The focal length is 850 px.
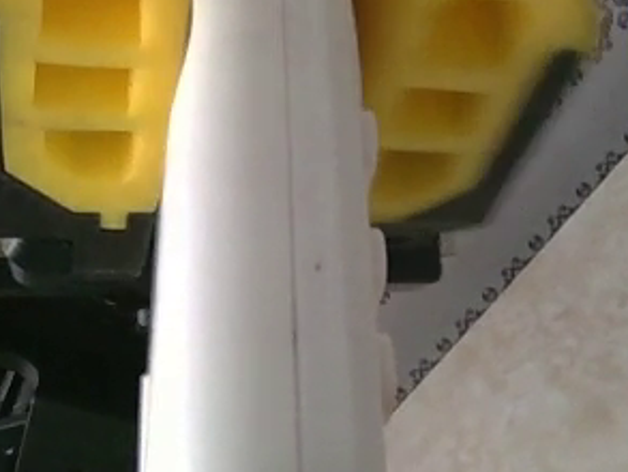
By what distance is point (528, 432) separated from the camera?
1.852 ft

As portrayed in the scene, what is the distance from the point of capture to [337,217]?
7.6 centimetres

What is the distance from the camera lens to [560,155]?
722mm

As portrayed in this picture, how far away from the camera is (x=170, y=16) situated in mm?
82

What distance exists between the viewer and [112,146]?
0.099 metres

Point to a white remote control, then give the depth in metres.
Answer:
(264,264), 0.074 metres

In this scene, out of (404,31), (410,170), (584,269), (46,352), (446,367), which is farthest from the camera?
(446,367)

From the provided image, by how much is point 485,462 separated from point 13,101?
53.4cm

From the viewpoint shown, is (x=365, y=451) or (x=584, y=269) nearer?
(x=365, y=451)

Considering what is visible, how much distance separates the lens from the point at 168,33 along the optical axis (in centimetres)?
8.3

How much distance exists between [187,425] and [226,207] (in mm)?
20

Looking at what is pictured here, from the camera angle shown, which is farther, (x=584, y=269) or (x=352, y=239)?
(x=584, y=269)

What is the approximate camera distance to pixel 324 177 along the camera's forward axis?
0.253 ft

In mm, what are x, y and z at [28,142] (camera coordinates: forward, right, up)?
(94, -33, 11)

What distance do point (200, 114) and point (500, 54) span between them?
0.037 meters

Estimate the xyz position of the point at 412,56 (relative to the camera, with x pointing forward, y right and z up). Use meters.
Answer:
(0.094, 0.011, 0.020)

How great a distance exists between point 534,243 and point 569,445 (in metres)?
0.241

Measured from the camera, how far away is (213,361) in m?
0.071
